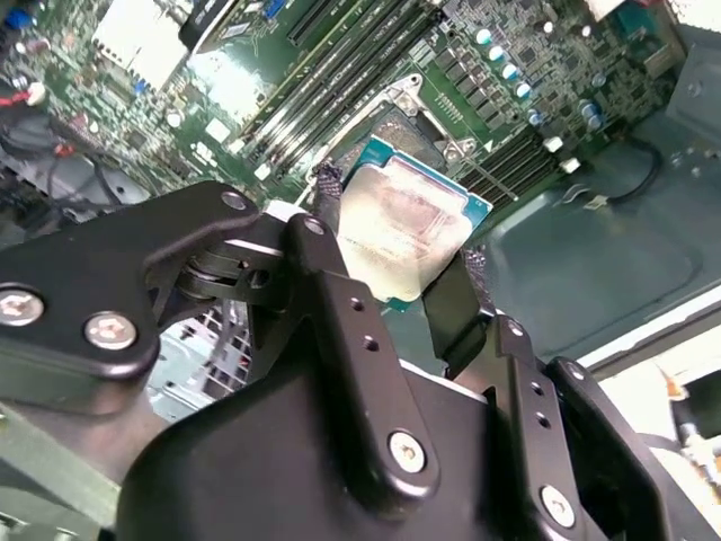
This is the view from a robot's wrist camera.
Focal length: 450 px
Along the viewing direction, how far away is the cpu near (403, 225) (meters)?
0.141
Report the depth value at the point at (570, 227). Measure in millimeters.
278
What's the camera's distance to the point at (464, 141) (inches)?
11.5
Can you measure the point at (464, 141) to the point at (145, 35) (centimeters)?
20.4
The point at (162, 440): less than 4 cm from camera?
No
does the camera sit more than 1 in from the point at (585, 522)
Yes
